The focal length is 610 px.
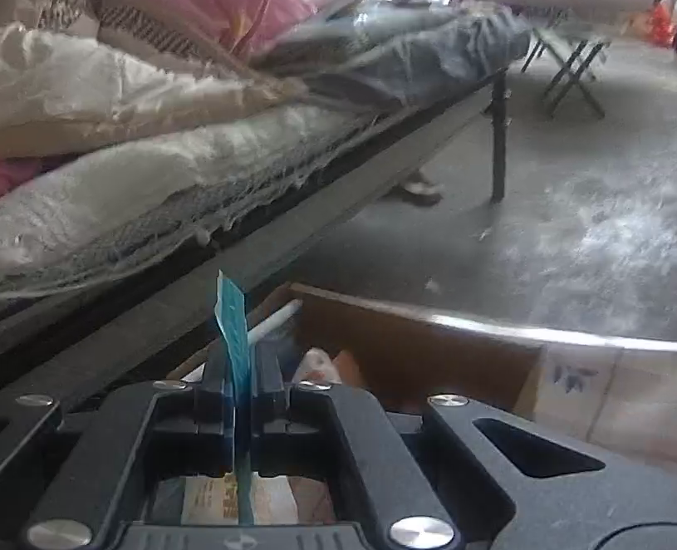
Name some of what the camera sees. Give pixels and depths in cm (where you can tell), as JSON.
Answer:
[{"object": "folding stool", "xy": [575, 70], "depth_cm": 209.1}, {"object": "soft tissue pack", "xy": [234, 323]}]

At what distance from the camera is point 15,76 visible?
644mm

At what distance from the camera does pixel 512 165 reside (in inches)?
71.97

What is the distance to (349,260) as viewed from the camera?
1.472m

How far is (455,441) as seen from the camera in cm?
8.2

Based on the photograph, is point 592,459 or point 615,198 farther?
point 615,198

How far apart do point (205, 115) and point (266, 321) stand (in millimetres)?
411

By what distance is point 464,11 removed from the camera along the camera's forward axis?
126.5 centimetres

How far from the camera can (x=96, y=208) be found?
24.73 inches

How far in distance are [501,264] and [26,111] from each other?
1066 mm

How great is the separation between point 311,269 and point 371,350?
3.291 feet

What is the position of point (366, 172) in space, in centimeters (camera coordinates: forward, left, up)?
(111.1, -5.2, 18.3)

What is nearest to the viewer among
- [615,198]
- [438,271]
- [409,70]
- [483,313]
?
[409,70]

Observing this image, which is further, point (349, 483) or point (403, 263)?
point (403, 263)

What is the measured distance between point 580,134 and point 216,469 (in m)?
2.136

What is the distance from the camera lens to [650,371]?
18.91 inches

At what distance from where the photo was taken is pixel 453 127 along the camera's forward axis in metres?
1.365

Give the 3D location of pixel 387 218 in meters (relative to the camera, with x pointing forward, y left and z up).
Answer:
(1.626, -0.129, 0.147)
